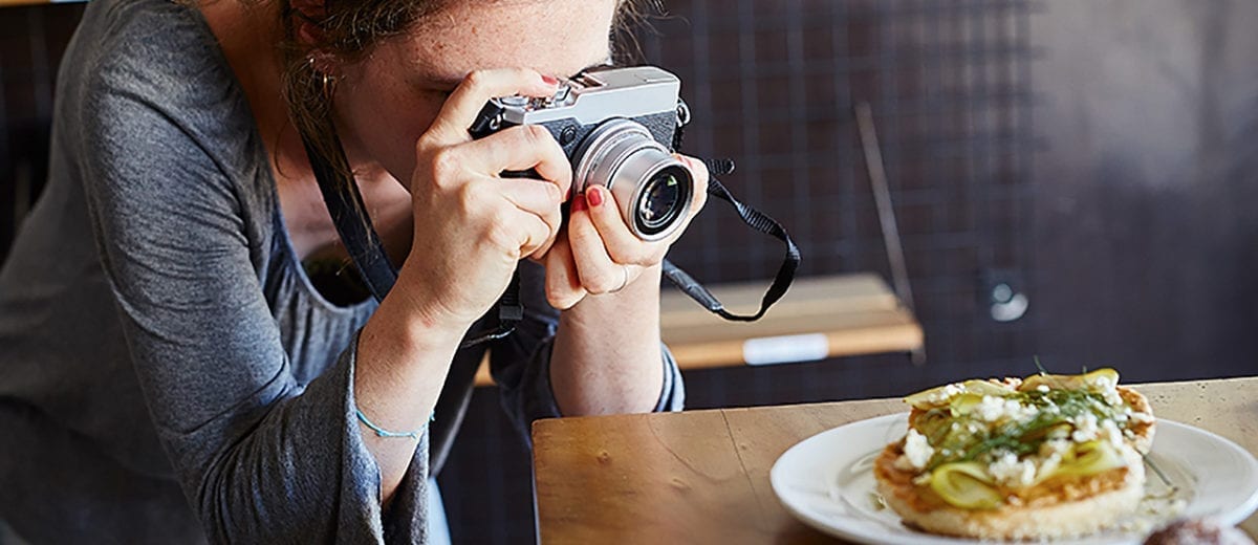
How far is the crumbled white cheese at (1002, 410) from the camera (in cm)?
73.9
